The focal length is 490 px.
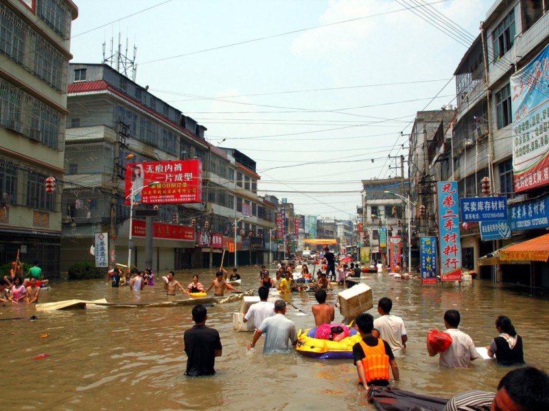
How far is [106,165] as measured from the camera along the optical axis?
38896 millimetres

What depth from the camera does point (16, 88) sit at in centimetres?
2723

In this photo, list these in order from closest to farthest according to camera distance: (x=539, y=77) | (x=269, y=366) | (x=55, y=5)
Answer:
(x=269, y=366) < (x=539, y=77) < (x=55, y=5)

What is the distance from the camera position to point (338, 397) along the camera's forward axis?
673 centimetres

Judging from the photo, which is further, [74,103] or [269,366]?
[74,103]

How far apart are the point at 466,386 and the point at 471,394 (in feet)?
13.7

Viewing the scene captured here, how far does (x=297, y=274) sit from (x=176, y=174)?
41.1 feet

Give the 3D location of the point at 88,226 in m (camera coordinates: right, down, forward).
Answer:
(-14.60, 1.64, 38.34)

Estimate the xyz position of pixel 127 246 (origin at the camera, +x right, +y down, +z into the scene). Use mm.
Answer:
(-12926, 3604, 43142)

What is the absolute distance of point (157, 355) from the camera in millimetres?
9770

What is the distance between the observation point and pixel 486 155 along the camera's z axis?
28443 millimetres

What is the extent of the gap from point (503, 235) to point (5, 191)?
25.9m

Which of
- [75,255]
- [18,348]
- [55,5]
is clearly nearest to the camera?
[18,348]

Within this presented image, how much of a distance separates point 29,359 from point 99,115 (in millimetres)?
33521

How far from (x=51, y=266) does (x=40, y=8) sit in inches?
632

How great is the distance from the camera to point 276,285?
84.5ft

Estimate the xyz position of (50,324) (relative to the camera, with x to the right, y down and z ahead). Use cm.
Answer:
(-621, 330, 1357)

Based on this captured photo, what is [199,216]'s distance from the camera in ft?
182

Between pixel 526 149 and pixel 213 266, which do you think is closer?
pixel 526 149

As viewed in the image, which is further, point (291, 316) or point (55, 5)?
point (55, 5)

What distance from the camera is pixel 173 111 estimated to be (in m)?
52.6

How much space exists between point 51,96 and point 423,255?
2503 cm

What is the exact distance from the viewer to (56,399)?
672 cm
